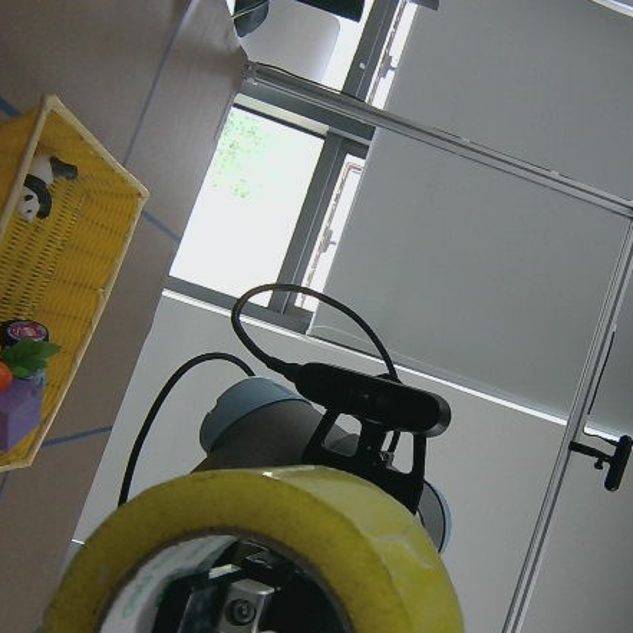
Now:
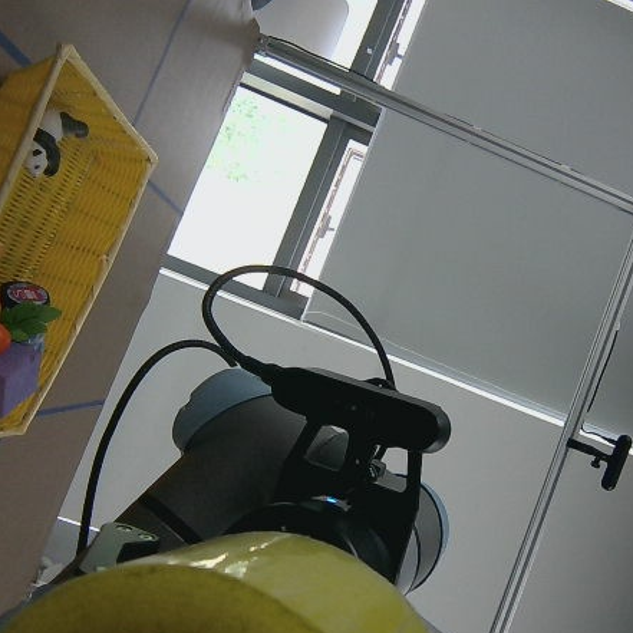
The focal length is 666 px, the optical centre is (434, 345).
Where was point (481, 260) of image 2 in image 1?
[481, 266]
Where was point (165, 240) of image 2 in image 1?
[164, 266]
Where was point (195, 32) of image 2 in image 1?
[181, 66]
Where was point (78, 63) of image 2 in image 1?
[63, 112]
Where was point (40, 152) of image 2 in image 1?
[32, 197]
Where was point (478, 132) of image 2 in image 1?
[466, 145]
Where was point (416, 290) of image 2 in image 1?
[419, 299]
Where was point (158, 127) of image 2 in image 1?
[150, 159]
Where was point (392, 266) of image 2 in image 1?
[393, 276]
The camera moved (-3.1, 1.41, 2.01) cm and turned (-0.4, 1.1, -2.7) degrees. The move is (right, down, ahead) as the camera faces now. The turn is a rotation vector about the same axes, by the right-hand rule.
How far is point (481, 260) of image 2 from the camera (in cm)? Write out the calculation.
Match in image 1: (481, 266)
Lens distortion: small
With the camera's turn undone = (481, 266) rotated by (0.4, -1.1, 2.7) degrees = (472, 263)
Shift in x = 472 − 481 = -9 px, too small to triangulate
Depth ≈ 258.6 cm
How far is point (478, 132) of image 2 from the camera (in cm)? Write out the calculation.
Match in image 1: (466, 145)
Lens distortion: small
With the camera's turn undone = (466, 145) rotated by (0.4, -1.1, 2.7) degrees = (463, 142)
Shift in x = 463 − 478 = -15 px
Pixels from centre = 463 − 434 = 29 px
Depth = (focal length × move right − pixels from centre × move ahead) / shift = (666 × (-3.1) − 29 × 2.01) / (-15) = (-2064.6 − 58.29) / (-15) = -2122.89 / (-15) = 141.5 cm
